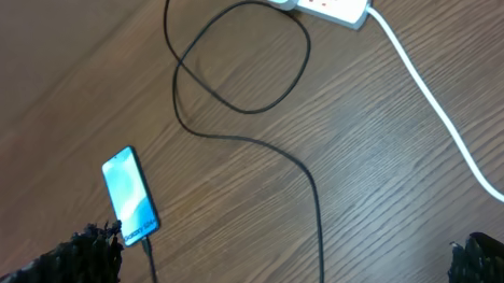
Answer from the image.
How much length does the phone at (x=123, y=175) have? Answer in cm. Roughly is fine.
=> 16 cm
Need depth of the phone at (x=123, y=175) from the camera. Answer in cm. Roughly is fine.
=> 60 cm
